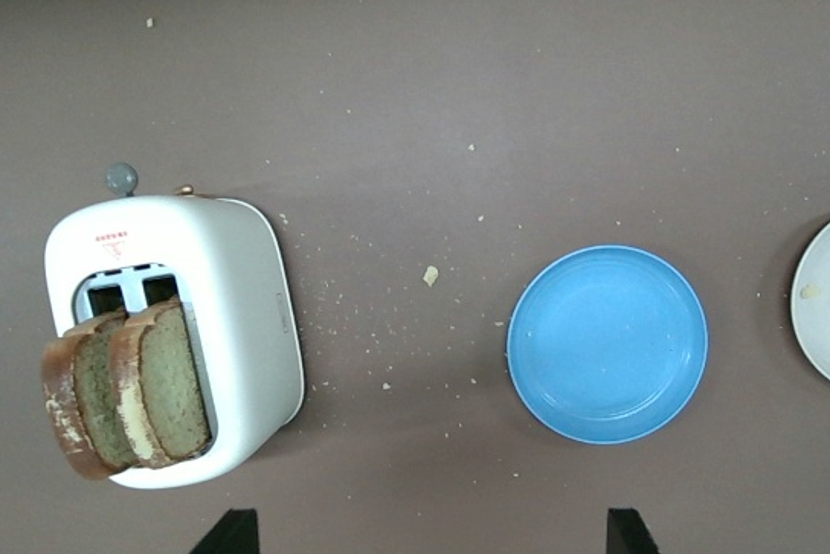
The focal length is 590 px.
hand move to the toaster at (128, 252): 0.24m left, 0.07m up, 0.27m forward
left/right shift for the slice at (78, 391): 0.24m left
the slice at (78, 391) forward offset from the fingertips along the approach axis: 0.20m
